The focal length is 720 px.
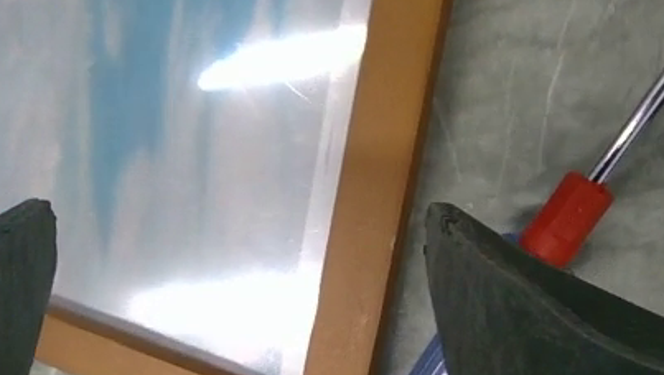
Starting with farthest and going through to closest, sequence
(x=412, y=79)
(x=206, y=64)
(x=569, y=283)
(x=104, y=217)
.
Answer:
(x=104, y=217), (x=206, y=64), (x=412, y=79), (x=569, y=283)

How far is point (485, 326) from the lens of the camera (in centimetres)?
11.1

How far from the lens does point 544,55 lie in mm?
208

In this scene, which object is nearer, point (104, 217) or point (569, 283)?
point (569, 283)

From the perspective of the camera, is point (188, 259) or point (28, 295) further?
point (188, 259)

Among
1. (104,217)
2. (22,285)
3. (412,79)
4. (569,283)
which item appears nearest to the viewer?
(569,283)

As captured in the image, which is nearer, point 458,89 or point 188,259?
point 458,89

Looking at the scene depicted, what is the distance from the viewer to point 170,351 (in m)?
0.25

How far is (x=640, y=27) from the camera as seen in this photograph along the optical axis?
200 millimetres

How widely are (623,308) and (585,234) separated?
0.363 feet

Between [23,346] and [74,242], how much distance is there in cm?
13.7

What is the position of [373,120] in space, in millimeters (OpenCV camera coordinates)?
(11, -20, 208)

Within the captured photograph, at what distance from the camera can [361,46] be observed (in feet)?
0.70

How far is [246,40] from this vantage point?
0.732ft

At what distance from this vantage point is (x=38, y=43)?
24.7cm

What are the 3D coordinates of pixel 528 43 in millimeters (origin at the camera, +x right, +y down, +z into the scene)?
(56, -42, 209)

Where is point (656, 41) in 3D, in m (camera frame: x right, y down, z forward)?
(0.088, -0.040, 0.199)

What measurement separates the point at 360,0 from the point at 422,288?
0.303ft

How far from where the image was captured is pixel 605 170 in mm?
206

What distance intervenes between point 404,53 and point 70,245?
5.64 inches

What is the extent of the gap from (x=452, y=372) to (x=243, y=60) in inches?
5.05

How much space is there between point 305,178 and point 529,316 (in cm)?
13.8

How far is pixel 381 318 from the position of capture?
220mm
